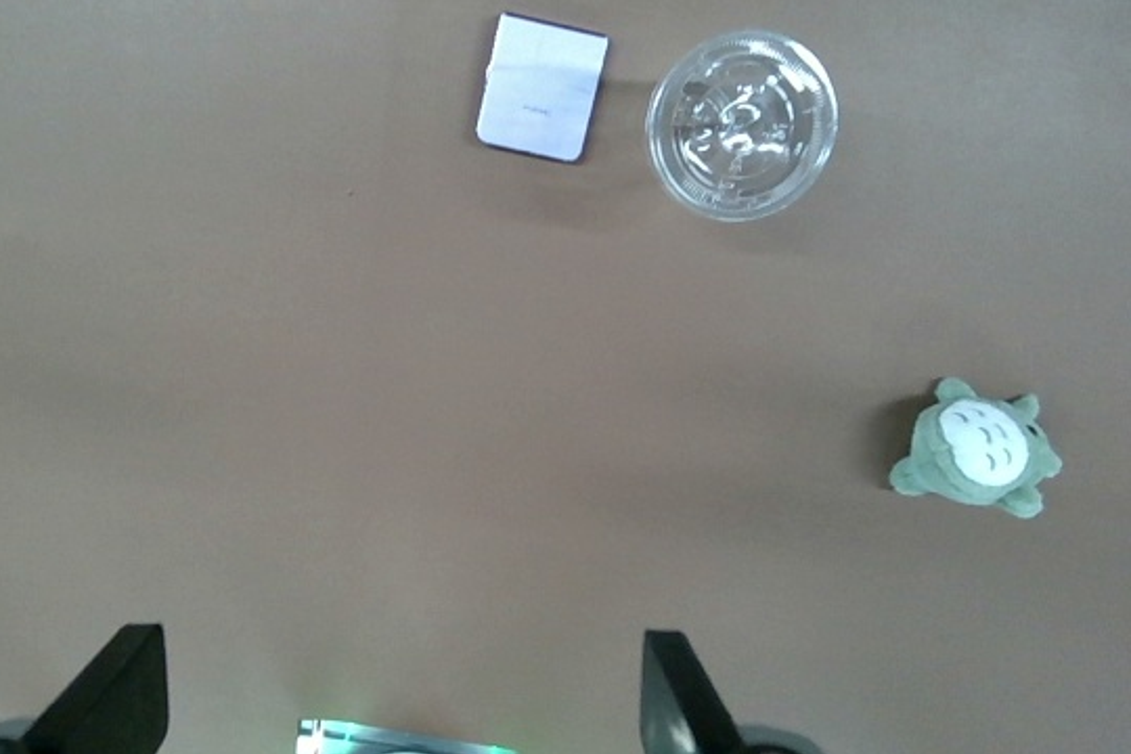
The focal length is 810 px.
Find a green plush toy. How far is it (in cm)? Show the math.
Position in the image: (979, 451)
Edges: (914, 432), (1060, 464)
Span in pixels = √((1060 - 914)² + (464 - 432)²) = 149 px
Actual span ≈ 10.4 cm
Distance from the camera = focal length × actual span / span in pixels = 810 × 10.4 / 149 = 56.5 cm
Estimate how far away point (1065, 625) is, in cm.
65.6
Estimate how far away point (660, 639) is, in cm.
14.3
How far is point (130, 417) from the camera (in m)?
0.652
